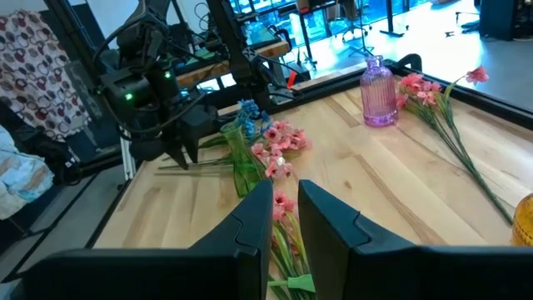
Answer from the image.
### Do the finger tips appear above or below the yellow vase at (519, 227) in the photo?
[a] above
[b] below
[a]

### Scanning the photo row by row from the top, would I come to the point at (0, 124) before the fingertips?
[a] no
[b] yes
[b]

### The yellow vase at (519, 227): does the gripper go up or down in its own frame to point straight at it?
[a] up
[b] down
[b]

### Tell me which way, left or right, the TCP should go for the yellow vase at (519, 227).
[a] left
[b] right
[b]

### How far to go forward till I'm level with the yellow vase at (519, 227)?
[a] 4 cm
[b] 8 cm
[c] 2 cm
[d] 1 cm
[b]

